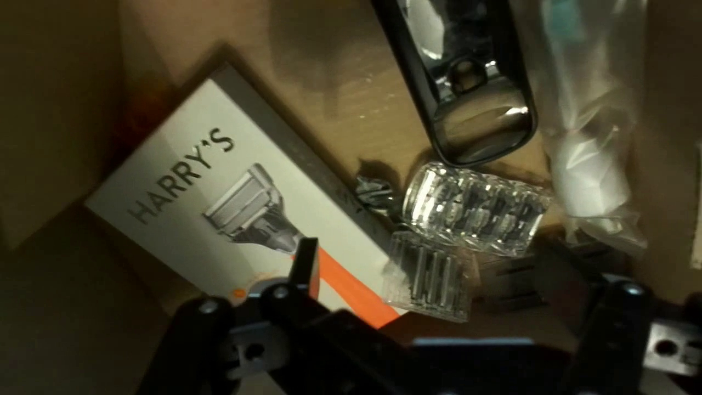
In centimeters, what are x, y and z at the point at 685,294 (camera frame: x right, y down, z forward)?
(24.7, 7.0, 30.0)

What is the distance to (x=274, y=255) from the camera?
0.814 feet

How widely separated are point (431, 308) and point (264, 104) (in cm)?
16.5

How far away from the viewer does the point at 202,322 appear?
0.10 m

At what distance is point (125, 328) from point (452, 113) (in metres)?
0.25

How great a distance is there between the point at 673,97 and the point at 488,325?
18.2cm

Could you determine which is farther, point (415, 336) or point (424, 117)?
point (415, 336)

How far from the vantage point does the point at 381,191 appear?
252 mm

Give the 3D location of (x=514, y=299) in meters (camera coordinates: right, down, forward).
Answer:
(0.118, 0.074, 0.297)

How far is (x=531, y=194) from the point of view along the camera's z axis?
0.854 ft

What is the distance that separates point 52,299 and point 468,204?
24.3 centimetres

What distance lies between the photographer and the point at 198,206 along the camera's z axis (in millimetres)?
229

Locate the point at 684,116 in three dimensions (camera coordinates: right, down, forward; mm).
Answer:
(194, -49, 236)

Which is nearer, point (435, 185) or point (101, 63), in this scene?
point (101, 63)

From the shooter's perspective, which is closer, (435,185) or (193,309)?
(193,309)

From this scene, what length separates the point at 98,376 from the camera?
9.00 inches

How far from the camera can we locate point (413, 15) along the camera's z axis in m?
0.20

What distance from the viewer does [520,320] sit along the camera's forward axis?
0.29 m

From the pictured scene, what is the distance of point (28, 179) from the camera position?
172 mm

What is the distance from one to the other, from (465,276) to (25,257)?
25.9 cm

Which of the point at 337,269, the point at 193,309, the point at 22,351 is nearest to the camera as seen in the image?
the point at 193,309

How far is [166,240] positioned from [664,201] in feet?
1.04

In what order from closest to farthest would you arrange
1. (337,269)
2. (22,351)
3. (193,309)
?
(193,309)
(22,351)
(337,269)
